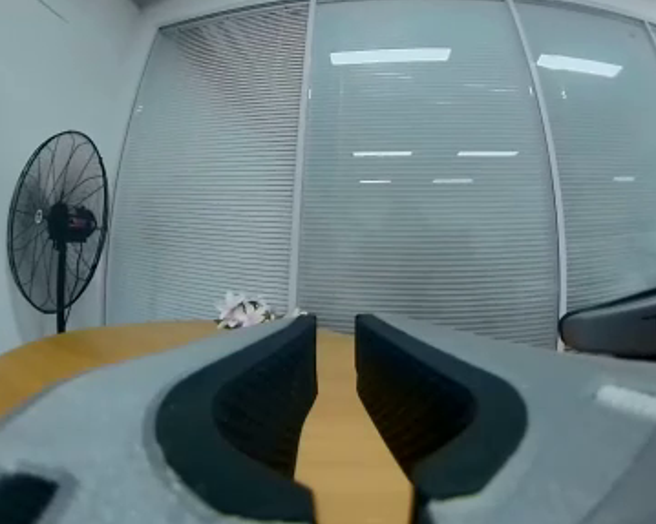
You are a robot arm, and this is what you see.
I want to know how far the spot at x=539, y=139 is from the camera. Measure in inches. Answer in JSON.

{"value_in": 36.9}

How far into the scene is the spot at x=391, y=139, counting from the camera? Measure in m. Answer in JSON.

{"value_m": 1.042}

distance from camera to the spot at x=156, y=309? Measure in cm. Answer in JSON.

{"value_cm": 125.9}

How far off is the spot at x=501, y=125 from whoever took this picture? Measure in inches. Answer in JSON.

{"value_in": 37.8}

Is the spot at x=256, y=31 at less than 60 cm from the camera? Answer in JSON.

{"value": false}

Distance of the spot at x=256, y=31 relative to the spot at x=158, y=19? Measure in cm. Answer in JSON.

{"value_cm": 85.1}

